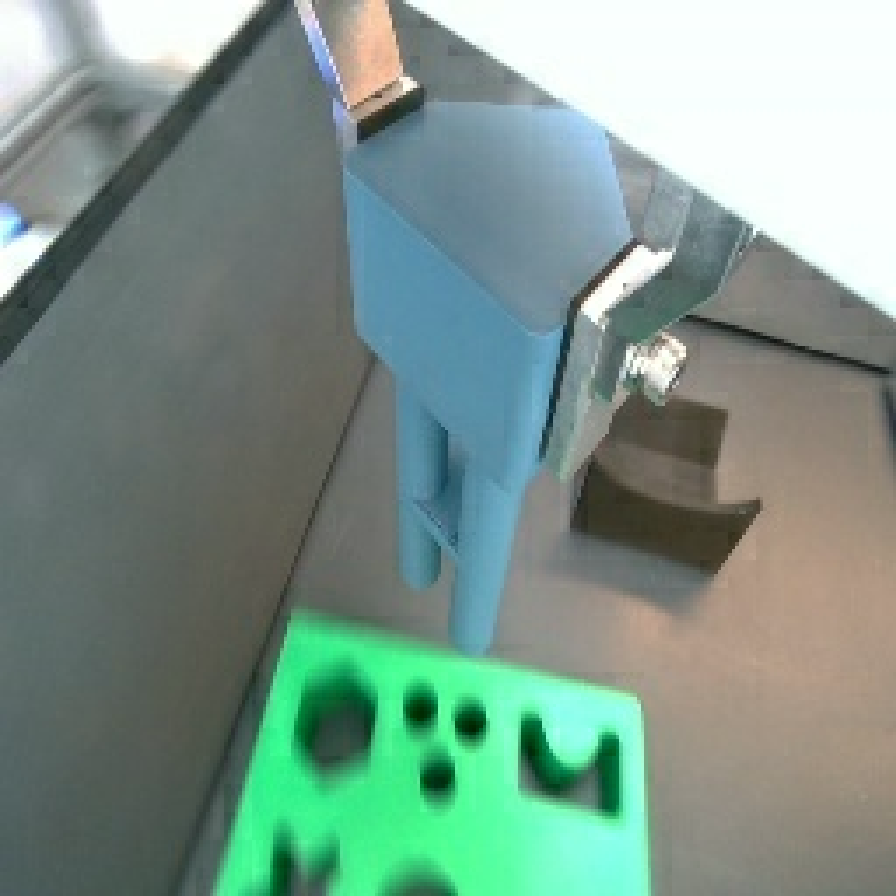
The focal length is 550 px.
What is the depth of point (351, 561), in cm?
44.0
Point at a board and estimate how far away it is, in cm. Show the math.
Location: (579, 841)
Edge pixels: (253, 754), (642, 754)
Size in pixels = 642 − 253 = 389 px
Real size ≈ 23.3 cm
Distance from the camera = focal length × real size / size in pixels = 550 × 23.3 / 389 = 32.9 cm
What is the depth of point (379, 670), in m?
0.35
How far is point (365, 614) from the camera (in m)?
0.42
